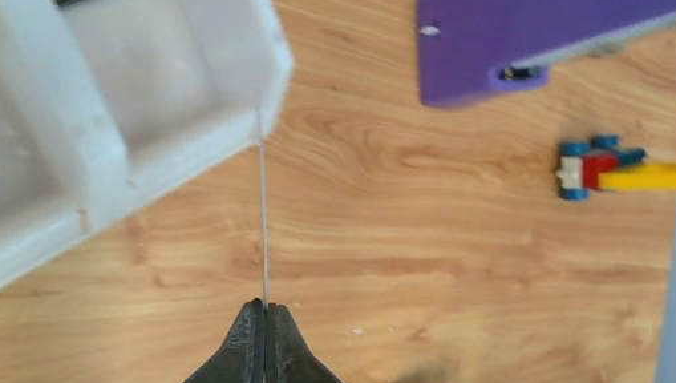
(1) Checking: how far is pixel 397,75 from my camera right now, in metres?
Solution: 0.492 m
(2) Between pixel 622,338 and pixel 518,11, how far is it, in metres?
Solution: 0.521 m
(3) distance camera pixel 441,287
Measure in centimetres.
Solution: 54.2 cm
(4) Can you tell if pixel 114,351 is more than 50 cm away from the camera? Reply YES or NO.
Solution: NO
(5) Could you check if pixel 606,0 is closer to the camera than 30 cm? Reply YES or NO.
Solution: NO
